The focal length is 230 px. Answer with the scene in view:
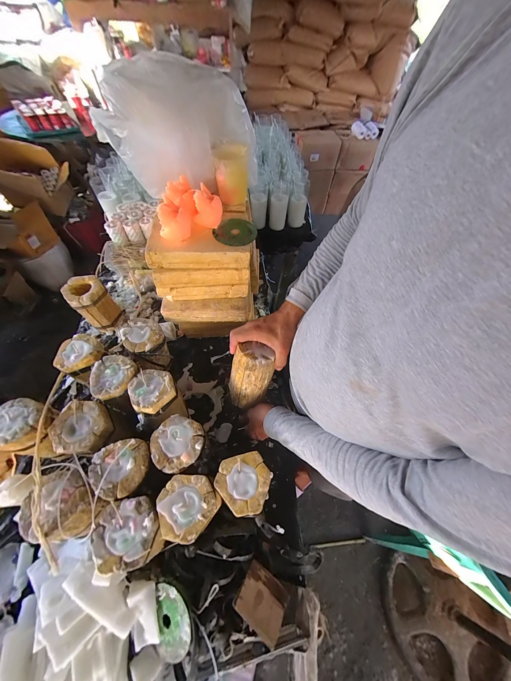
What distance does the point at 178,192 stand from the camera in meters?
0.457

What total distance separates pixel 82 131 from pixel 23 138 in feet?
1.075

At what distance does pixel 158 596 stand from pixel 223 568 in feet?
0.357

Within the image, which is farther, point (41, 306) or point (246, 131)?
point (41, 306)

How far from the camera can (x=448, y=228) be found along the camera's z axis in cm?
16.1

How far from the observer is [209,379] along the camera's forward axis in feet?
2.107

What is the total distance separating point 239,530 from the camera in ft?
1.406

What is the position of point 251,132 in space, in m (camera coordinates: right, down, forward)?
(-0.008, -0.455, 0.498)

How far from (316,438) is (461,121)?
39.3 centimetres

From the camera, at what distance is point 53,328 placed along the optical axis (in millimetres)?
1548

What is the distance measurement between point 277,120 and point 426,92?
1.461 metres

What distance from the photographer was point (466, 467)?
210 mm

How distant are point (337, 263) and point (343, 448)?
32.3 centimetres

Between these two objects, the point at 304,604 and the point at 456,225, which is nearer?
the point at 456,225

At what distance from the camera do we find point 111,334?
2.246 ft

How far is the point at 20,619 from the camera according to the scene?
0.377m

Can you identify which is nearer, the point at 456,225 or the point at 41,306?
the point at 456,225

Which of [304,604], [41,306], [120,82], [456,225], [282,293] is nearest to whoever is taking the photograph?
[456,225]

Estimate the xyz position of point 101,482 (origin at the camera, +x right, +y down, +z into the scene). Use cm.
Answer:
(-24.8, 22.9, 36.7)

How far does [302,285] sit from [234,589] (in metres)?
0.548

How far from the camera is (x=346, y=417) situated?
0.945 feet

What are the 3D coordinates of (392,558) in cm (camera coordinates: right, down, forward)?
(56.4, 89.7, 93.8)

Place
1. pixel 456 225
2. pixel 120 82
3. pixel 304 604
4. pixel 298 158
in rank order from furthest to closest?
pixel 298 158 > pixel 304 604 > pixel 120 82 > pixel 456 225
